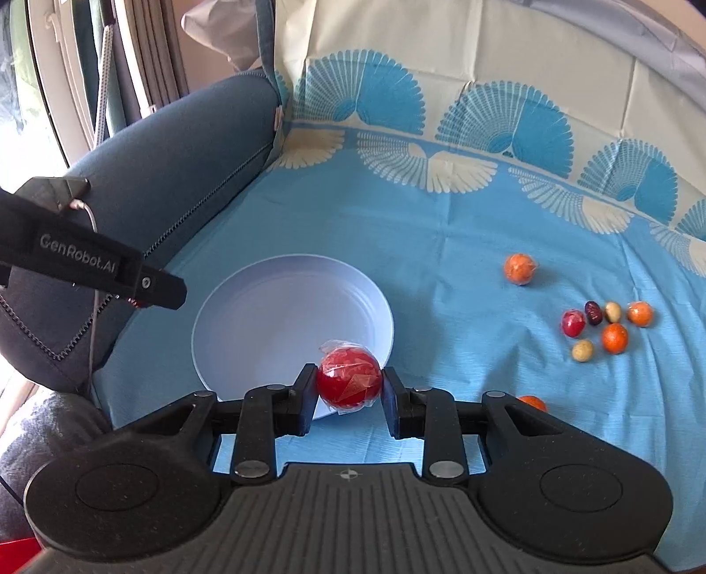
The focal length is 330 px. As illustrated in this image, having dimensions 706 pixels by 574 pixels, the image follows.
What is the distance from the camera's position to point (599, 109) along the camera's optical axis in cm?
40.1

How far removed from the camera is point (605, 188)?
1.586 ft

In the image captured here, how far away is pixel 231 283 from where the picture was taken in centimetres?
34.0

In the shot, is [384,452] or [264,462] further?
[384,452]

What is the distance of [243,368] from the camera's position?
0.958 feet

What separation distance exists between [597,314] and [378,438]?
292mm

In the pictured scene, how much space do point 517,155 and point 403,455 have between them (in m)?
0.547

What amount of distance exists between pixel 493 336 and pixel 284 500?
0.312m

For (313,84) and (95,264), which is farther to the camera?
(313,84)

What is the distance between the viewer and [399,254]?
403mm

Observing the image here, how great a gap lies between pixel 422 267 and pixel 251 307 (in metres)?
0.203

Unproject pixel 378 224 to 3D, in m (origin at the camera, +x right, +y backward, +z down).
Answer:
(0.038, -0.441, -0.097)

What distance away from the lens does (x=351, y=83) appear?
521 mm

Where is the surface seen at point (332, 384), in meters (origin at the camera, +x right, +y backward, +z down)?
(-0.007, -0.123, 0.034)

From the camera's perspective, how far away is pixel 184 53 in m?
0.714

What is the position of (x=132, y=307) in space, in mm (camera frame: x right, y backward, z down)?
(-256, -328, 13)

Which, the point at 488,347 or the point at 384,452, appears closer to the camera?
the point at 384,452

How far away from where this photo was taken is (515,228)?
432mm

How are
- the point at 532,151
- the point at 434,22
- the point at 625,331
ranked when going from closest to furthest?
1. the point at 625,331
2. the point at 434,22
3. the point at 532,151

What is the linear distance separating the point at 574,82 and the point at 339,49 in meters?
0.436

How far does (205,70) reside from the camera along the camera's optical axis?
760 mm

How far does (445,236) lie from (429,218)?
4.0 centimetres

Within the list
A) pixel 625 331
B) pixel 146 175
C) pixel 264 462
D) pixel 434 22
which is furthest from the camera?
pixel 434 22
